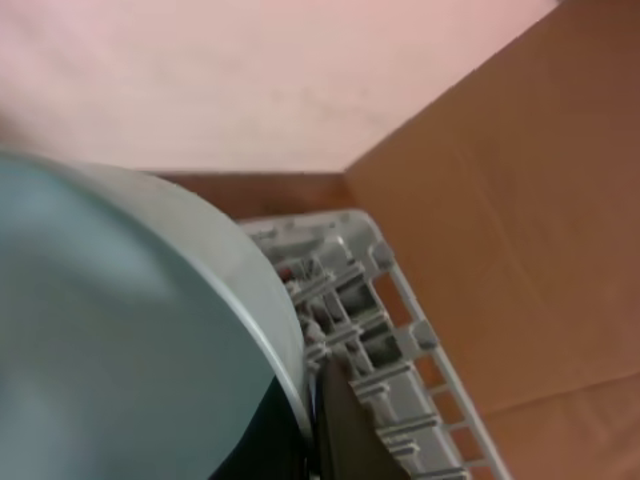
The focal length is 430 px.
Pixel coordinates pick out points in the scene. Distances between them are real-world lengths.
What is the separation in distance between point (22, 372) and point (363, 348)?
410mm

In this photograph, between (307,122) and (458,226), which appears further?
(458,226)

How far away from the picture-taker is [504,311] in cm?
57.8

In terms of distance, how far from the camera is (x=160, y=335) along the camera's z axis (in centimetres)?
11.4

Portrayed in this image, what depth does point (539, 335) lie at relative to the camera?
554 millimetres

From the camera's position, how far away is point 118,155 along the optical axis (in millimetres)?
365

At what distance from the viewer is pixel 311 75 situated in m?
0.403

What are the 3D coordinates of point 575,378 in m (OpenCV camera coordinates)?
(0.307, 0.167, 0.533)

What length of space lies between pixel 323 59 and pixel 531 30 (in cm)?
30.2

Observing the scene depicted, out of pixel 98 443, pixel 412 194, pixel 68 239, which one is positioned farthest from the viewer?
pixel 412 194

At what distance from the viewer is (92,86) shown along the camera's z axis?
11.07 inches

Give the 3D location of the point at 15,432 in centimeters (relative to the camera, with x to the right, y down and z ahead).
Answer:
(-8.6, 5.4, 11.7)

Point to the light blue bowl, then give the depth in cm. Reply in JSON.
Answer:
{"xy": [51, 307], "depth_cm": 11.4}

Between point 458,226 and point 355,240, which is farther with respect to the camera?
point 458,226

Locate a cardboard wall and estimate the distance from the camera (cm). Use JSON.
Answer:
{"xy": [571, 200], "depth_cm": 52.1}

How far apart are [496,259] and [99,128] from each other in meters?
0.488

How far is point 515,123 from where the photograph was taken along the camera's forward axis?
21.68 inches

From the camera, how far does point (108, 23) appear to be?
246 millimetres

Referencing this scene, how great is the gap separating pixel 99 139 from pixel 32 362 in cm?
26.2
